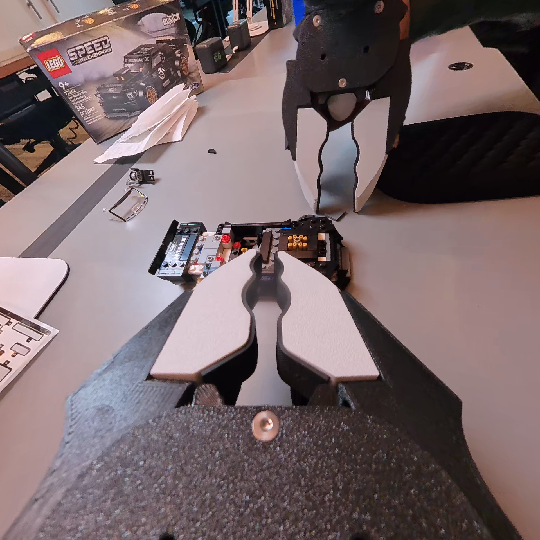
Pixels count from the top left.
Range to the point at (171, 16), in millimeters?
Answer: about 411 mm
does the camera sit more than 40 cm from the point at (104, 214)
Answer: no
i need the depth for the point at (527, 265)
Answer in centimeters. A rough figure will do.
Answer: about 17 cm
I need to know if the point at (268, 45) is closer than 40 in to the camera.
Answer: yes
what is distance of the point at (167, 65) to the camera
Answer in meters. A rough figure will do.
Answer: about 0.45 m
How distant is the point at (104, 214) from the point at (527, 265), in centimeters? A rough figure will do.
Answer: about 45 cm
